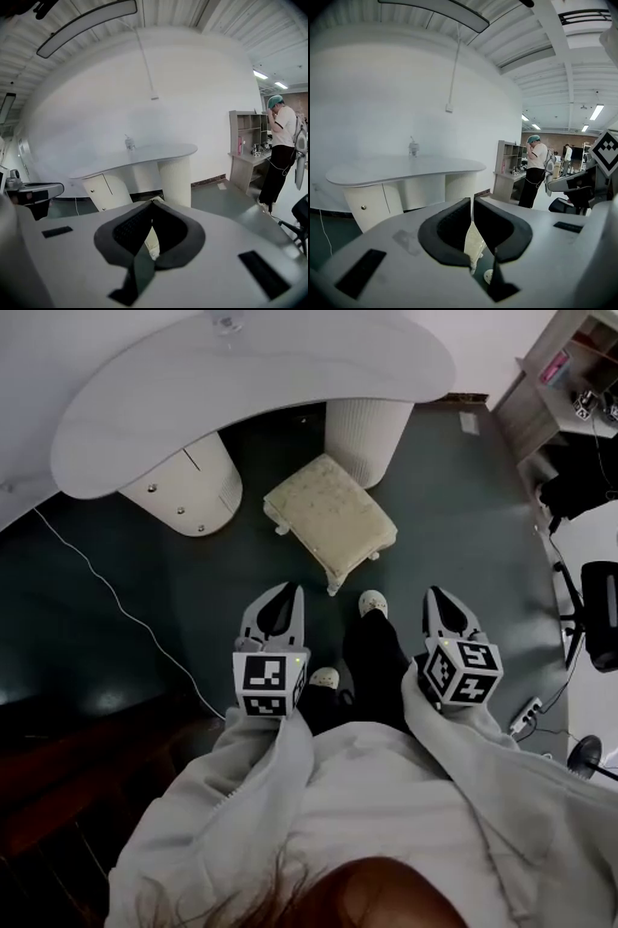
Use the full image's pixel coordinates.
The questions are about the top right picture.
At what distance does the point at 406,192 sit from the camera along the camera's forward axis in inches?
34.68

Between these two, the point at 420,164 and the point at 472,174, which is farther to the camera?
the point at 472,174

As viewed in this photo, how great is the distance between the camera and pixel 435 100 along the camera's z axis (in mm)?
906

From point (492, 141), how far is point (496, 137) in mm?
133

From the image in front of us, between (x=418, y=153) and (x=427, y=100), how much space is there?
58.5 cm

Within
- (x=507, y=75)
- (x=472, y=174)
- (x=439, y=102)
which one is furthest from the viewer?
(x=507, y=75)

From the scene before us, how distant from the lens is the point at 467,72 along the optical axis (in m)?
1.028

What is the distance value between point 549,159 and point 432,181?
1.699 metres

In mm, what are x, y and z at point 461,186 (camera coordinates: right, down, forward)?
(-18, 254, 695)

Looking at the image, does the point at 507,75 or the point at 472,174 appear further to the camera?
the point at 507,75

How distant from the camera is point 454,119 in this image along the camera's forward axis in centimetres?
106.0

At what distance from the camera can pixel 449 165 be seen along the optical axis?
2.221ft

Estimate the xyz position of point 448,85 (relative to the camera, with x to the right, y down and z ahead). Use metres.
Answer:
(-0.195, -0.825, 0.943)

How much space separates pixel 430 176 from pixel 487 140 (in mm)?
1115

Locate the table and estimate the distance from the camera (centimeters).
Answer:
[405,170], 46.9 centimeters

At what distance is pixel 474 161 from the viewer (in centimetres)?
90.5

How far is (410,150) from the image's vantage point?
0.704 m

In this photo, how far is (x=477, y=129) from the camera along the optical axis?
1.258 metres

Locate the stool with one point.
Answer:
(472, 244)
